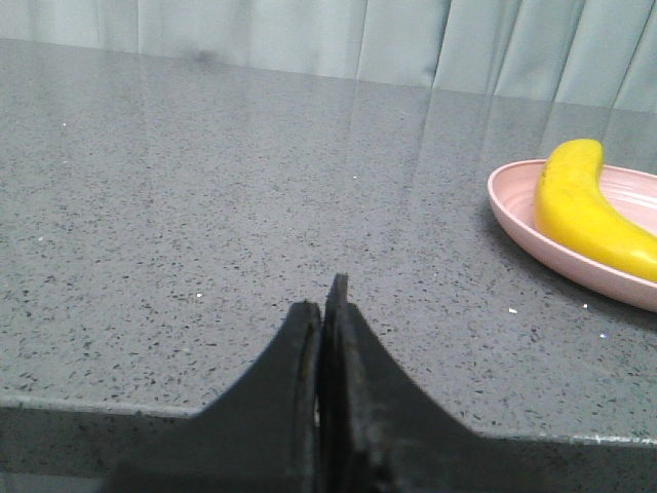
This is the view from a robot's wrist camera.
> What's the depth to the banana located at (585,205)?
0.291 m.
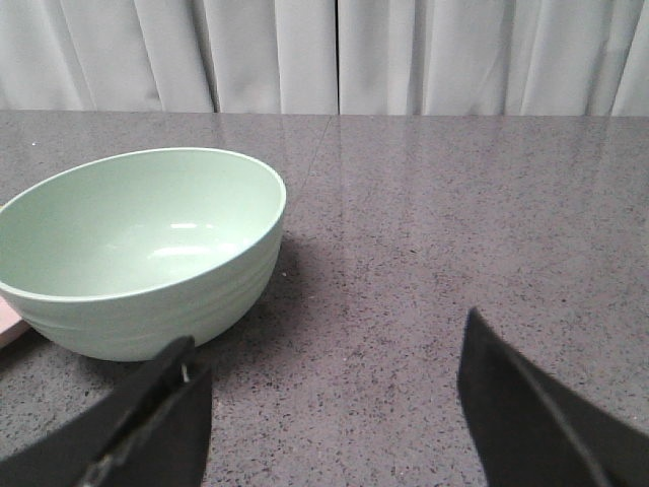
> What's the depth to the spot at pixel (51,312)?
0.265 m.
